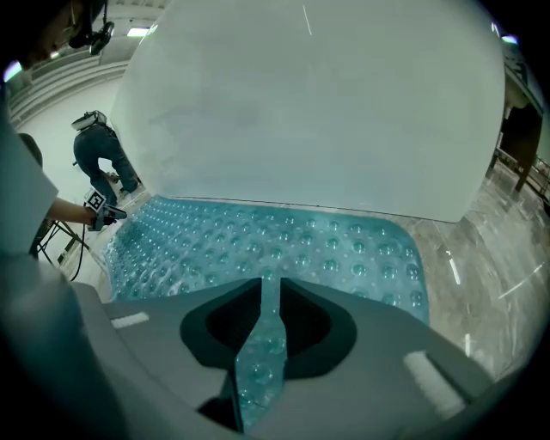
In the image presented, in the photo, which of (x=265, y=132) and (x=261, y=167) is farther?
(x=261, y=167)

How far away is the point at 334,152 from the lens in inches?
8.72

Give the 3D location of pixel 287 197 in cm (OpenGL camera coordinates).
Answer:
(3.8, 4.8, -33.3)

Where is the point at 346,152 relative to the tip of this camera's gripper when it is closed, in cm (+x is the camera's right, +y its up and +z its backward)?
(14.7, 17.3, -10.5)

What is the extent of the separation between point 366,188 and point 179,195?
735mm

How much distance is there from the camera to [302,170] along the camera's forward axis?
0.27 meters

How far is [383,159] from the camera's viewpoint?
18.9 cm

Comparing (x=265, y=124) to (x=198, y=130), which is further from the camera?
(x=198, y=130)

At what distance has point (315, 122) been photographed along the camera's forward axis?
0.653 feet

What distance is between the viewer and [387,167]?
0.635 feet

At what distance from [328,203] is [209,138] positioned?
352mm

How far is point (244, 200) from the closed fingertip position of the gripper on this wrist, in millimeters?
323

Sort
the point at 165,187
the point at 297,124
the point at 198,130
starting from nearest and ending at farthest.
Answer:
the point at 297,124
the point at 198,130
the point at 165,187

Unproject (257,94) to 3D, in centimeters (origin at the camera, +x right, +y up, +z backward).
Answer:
(-2.9, 23.4, -19.7)

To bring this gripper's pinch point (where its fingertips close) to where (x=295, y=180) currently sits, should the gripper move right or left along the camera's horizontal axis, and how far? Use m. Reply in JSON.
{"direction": "right", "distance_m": 0.059}

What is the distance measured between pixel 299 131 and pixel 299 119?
0.02 metres

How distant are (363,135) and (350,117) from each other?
0.04 metres

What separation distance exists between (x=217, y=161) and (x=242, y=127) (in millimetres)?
132

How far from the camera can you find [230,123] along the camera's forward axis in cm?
25.3

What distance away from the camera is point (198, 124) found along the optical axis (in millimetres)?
277

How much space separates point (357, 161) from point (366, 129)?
61mm

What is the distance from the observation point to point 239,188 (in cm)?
37.6

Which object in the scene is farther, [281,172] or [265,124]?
[281,172]

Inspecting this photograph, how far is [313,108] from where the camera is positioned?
0.607 feet

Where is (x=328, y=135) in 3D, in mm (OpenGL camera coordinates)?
(103, 148, -206)

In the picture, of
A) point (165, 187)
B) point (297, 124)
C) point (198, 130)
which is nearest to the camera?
point (297, 124)
